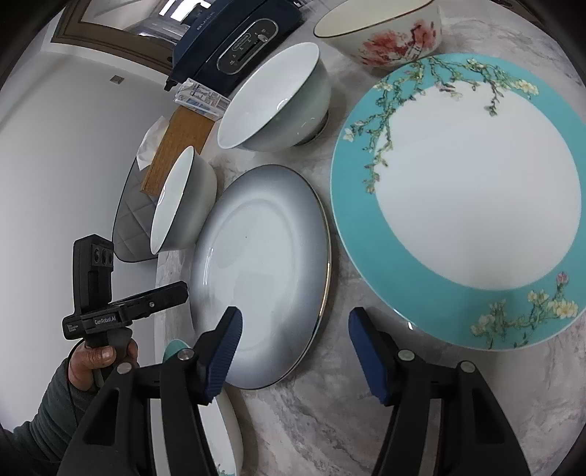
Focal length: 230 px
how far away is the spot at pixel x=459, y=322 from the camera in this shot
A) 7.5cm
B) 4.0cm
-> A)
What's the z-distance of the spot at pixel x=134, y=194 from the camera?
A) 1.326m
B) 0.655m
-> B)
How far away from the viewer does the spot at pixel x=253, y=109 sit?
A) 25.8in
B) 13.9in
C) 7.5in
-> C)
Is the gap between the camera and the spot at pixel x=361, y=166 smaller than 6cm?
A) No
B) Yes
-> A)
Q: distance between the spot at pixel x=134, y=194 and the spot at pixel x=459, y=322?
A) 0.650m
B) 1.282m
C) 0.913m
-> C)
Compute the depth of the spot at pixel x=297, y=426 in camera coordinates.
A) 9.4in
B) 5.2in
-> B)
